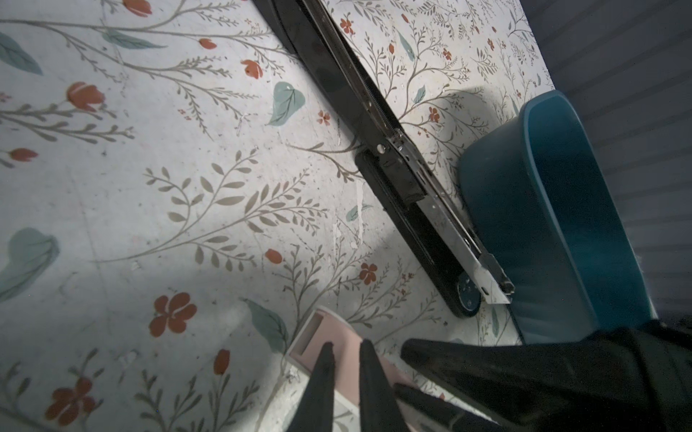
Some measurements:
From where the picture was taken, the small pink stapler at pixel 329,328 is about 11.1 centimeters away.
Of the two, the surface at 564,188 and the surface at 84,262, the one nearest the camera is the surface at 84,262.
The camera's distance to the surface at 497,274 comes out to 17.6 centimeters.
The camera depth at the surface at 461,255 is 17.3 centimeters.
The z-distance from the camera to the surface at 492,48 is 34.3 centimeters.
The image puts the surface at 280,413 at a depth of 11.8 centimeters.
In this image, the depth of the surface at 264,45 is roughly 15.3 centimeters.
